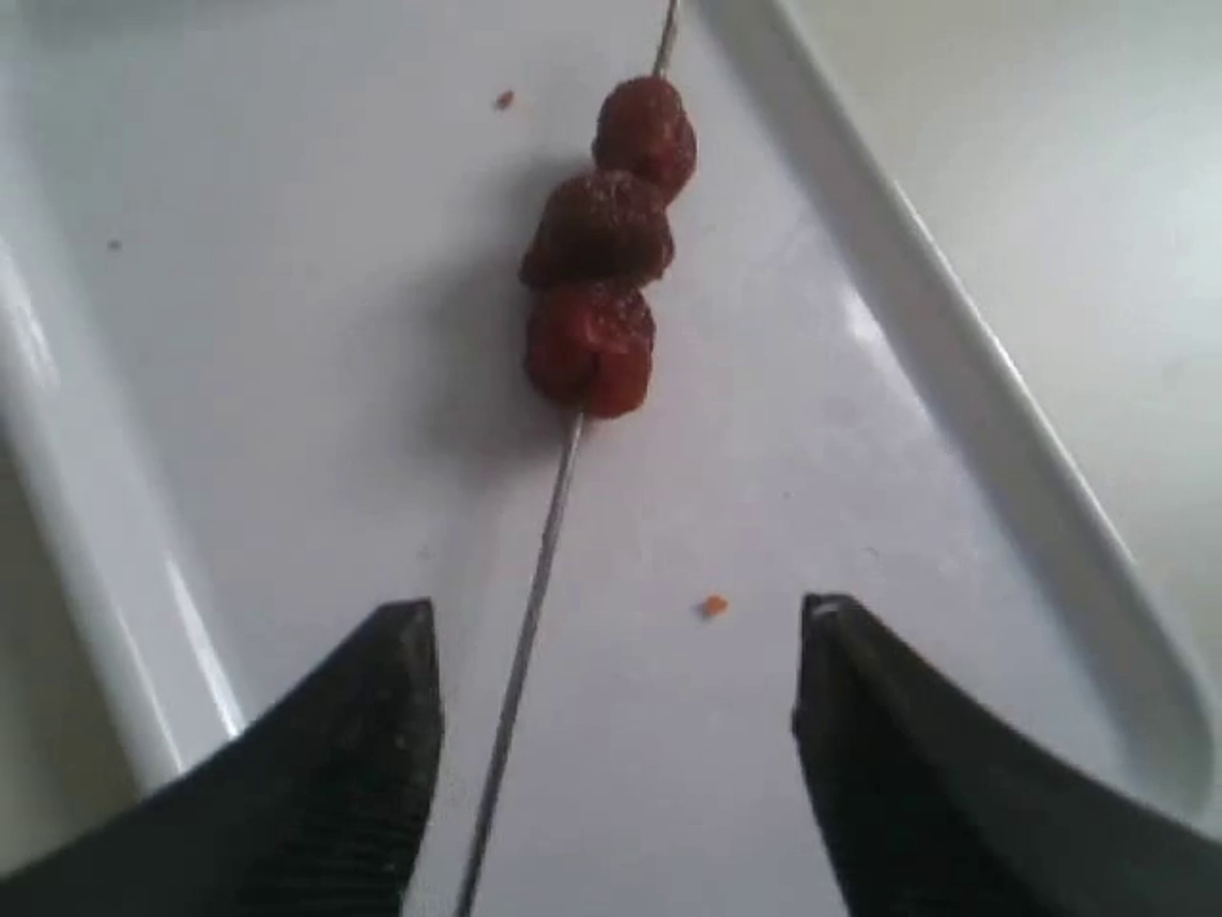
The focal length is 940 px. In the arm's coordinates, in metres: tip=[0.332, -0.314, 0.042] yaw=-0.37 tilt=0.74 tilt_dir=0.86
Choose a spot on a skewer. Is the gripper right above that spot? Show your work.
Skewer: pixel (489, 797)
Going straight down, the gripper lands at: (521, 689)
Offset right in the image ≈ -0.004 m
Offset up in the image ≈ -0.019 m
Image right, in the arm's axes = (cos(yaw), sin(yaw)) = (cos(-0.37), sin(-0.37)) = (0.932, -0.362)
Image up, in the arm's axes = (-sin(yaw), cos(yaw)) = (0.362, 0.932)
Move = offset right · image right + offset up · image up = -0.004 · (0.932, -0.362) + (-0.019) · (0.362, 0.932) = (-0.011, -0.016) m
New position = tip + move = (0.332, -0.314) + (-0.011, -0.016) = (0.321, -0.330) m
Distance to move = √((-0.011)² + (-0.016)²) = 0.019 m
Lined up (within 0.02 m)? 0.019 < 0.02, so yes
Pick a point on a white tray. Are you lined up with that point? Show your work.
White tray: pixel (270, 205)
Going straight down, the gripper lands at: (521, 689)
Offset right in the image ≈ -0.054 m
Offset up in the image ≈ 0.093 m
Image right, in the arm's axes = (cos(yaw), sin(yaw)) = (cos(-0.37), sin(-0.37)) = (0.932, -0.362)
Image up, in the arm's axes = (-sin(yaw), cos(yaw)) = (0.362, 0.932)
Move = offset right · image right + offset up · image up = -0.054 · (0.932, -0.362) + 0.093 · (0.362, 0.932) = (-0.017, 0.106) m
New position = tip + move = (0.332, -0.314) + (-0.017, 0.106) = (0.315, -0.208) m
Distance to move = √((-0.017)² + 0.106²) = 0.107 m
Lined up (within 0.02 m)? 0.107 ≥ 0.02, so no
